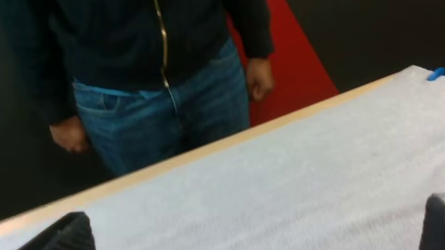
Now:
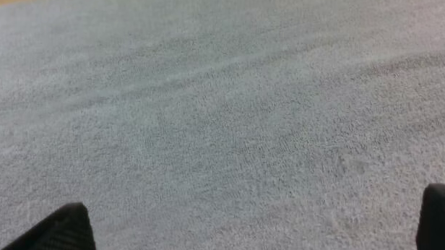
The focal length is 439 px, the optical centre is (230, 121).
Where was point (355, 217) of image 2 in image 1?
out of view
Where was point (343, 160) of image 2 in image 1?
out of view
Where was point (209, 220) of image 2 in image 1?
out of view
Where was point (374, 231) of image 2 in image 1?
out of view
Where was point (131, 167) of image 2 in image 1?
out of view
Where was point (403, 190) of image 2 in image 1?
out of view
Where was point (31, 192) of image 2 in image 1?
out of view
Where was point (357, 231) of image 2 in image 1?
out of view
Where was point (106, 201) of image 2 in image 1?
out of view
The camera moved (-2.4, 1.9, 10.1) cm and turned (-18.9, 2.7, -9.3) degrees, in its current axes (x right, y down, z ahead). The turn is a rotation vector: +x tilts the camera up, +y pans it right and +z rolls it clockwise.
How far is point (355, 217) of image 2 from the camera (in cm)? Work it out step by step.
Same point in image 1: out of view, so can't triangulate
Estimated depth ≈ 29.3 cm
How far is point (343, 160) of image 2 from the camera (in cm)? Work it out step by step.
Same point in image 1: out of view, so can't triangulate
Estimated depth ≈ 32.6 cm
